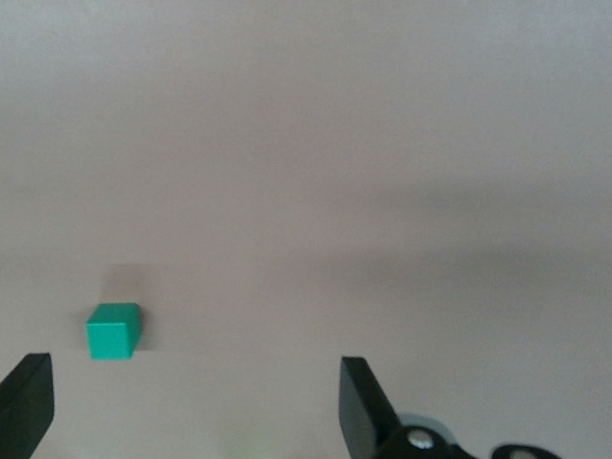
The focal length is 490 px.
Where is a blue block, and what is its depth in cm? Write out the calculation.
Pixel: (114, 322)
Edge pixels: (85, 331), (140, 331)
Size in pixels = 140 − 85 = 55 px
Actual size ≈ 6.7 cm
Distance from the camera = focal length × actual size / size in pixels = 490 × 6.7 / 55 = 59.7 cm
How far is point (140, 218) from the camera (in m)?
0.584
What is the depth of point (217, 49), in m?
0.528
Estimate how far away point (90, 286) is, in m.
0.611
